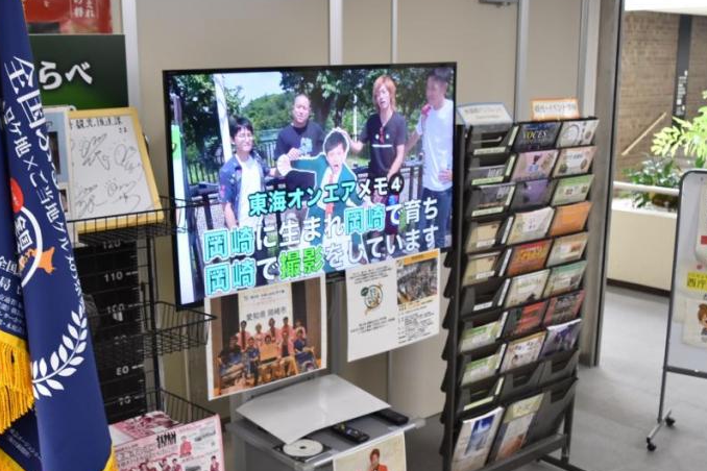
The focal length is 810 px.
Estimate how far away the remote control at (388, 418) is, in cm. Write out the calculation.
Edge pixels: (379, 410), (406, 424)
Actual span parallel to the image plane ≈ 10.2 cm
Span in pixels = sqrt((406 - 379)^2 + (424 - 410)^2) = 30 px
Depth = focal length * actual span / span in pixels = 810 * 10.2 / 30 = 275.4 cm
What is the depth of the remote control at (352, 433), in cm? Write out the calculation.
Edge pixels: (333, 425), (366, 441)
Actual span parallel to the image plane ≈ 11.6 cm
Span in pixels = sqrt((366 - 333)^2 + (441 - 425)^2) = 37 px
Depth = focal length * actual span / span in pixels = 810 * 11.6 / 37 = 253.9 cm
